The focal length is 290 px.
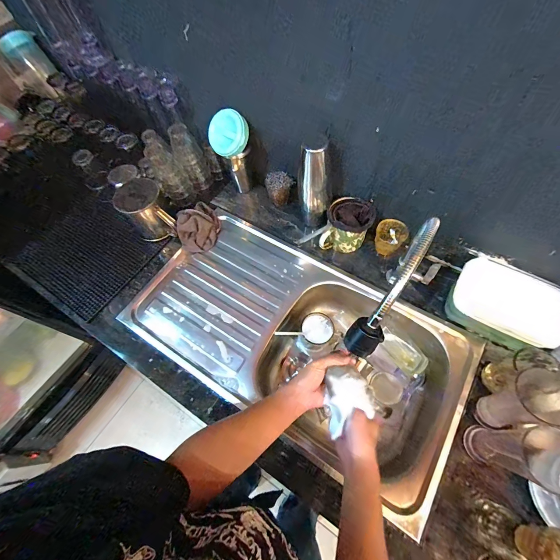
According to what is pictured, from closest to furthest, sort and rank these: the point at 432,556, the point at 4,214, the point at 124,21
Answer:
the point at 432,556, the point at 124,21, the point at 4,214

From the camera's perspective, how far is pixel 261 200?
0.836 metres

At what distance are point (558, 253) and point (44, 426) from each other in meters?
1.746

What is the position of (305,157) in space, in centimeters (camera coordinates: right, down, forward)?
(5.4, -26.1, 60.7)

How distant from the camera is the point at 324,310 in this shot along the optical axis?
0.805 metres

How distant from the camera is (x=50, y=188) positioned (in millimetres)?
1033

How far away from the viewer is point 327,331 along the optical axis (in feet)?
2.240

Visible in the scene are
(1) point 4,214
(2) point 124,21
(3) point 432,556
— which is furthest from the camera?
(1) point 4,214

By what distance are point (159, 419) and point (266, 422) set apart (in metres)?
1.118

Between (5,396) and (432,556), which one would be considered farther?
(5,396)

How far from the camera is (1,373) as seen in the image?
102.4 centimetres

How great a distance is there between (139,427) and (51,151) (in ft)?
3.844

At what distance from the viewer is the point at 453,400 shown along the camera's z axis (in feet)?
1.876

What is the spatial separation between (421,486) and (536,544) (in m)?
0.176

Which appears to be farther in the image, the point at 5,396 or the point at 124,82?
the point at 5,396

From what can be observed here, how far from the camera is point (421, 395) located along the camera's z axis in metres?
0.669

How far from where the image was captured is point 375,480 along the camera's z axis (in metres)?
0.421

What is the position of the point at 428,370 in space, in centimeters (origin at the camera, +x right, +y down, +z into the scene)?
(35.7, 21.7, 68.8)

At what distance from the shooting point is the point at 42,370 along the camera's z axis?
1162mm

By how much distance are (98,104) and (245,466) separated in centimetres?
109.3

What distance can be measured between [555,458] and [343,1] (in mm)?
835

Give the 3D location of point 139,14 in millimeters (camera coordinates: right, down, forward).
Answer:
(-331, -625, 673)

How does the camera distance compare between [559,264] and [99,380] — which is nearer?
[559,264]
